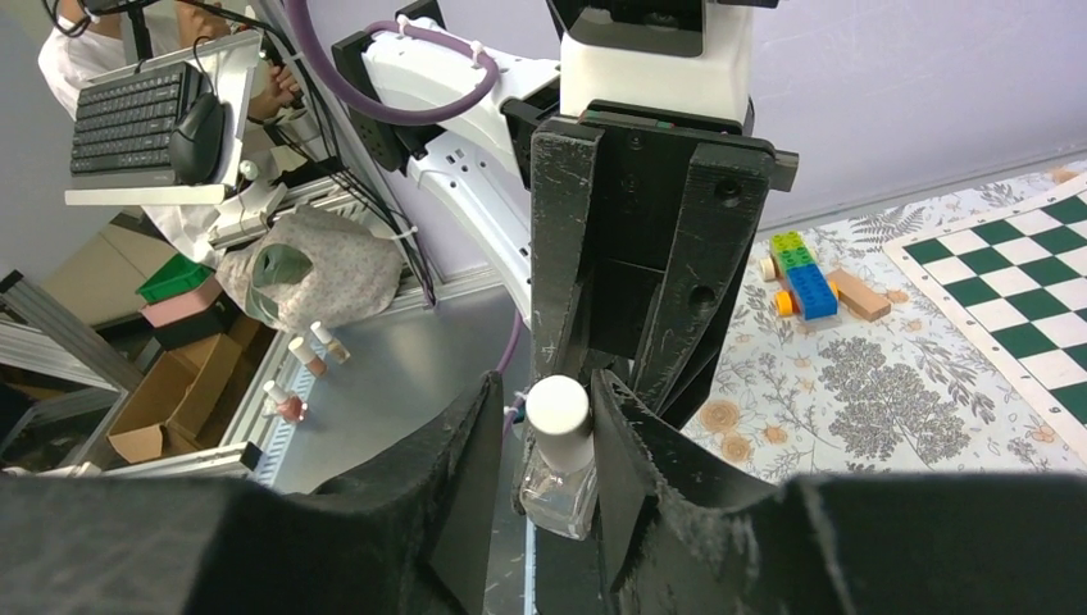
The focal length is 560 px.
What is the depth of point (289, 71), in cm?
66.9
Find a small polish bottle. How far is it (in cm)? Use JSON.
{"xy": [300, 349], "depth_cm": 76.2}
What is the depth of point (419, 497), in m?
0.065
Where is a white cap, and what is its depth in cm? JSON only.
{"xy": [556, 402], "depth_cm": 13.4}
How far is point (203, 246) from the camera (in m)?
1.340
